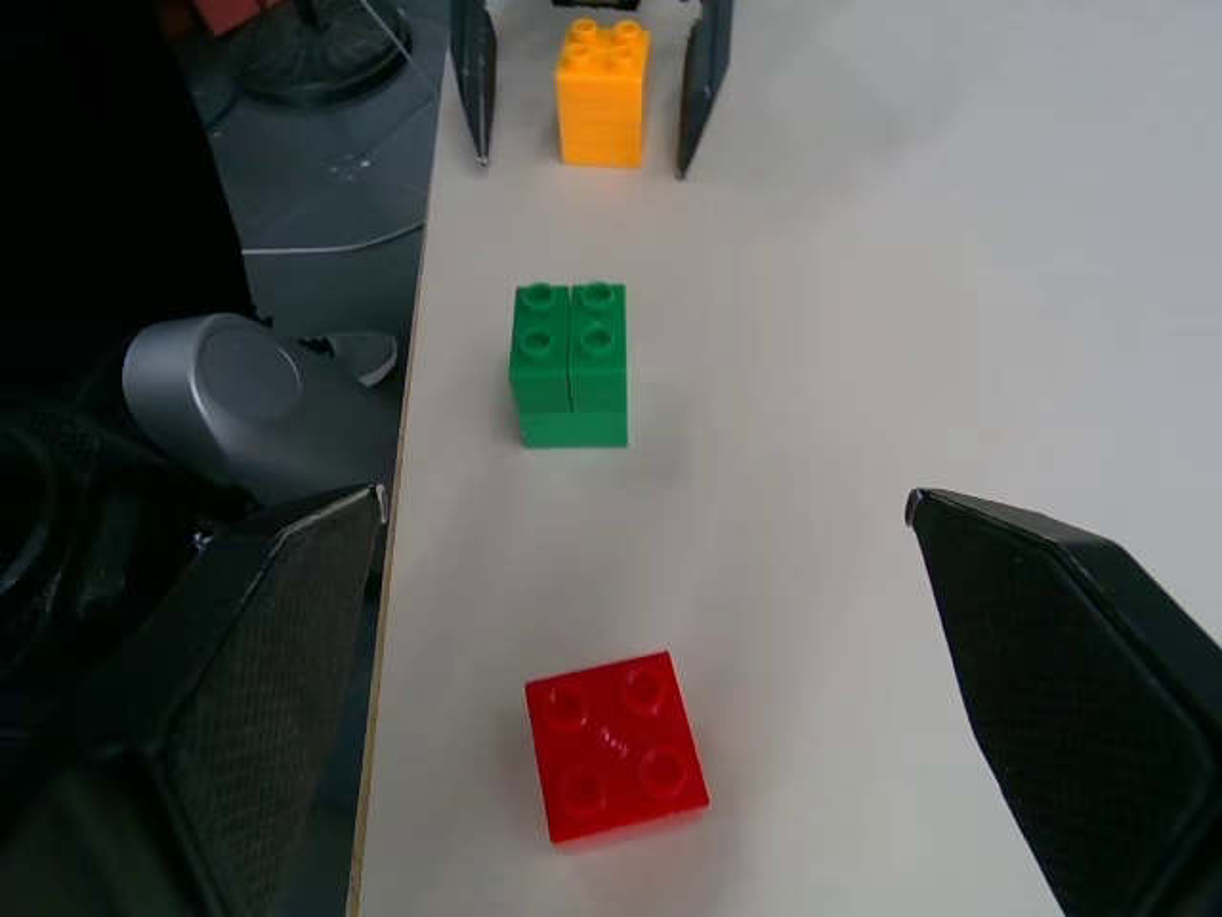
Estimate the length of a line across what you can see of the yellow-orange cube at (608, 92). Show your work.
Actual size ≈ 3.0 cm
Endpoints: (557, 89), (644, 95)
Size in pixels = √((644 - 557)² + (95 - 89)²) = 87 px
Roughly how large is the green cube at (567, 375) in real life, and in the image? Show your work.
Actual size ≈ 4.5 cm
Endpoints: (566, 288), (569, 446)
Size in pixels = √((569 - 566)² + (446 - 288)²) = 158 px
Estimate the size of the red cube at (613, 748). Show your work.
Actual size ≈ 3.1 cm
Endpoints: (595, 666), (632, 828)
Size in pixels = √((632 - 595)² + (828 - 666)²) = 166 px
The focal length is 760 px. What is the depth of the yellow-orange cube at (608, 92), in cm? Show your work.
Depth = focal length × actual size / size in pixels = 760 × 3.0 / 87 = 26.2 cm
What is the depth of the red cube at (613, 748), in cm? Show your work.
Depth = focal length × actual size / size in pixels = 760 × 3.1 / 166 = 14.2 cm
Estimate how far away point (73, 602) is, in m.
0.28
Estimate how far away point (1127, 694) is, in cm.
6.2
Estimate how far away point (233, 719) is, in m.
0.06
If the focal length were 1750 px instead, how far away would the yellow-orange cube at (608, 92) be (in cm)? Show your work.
Depth = focal length × actual size / size in pixels = 1750 × 3.0 / 87 = 60.3 cm
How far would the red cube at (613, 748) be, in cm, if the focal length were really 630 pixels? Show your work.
Depth = focal length × actual size / size in pixels = 630 × 3.1 / 166 = 11.8 cm
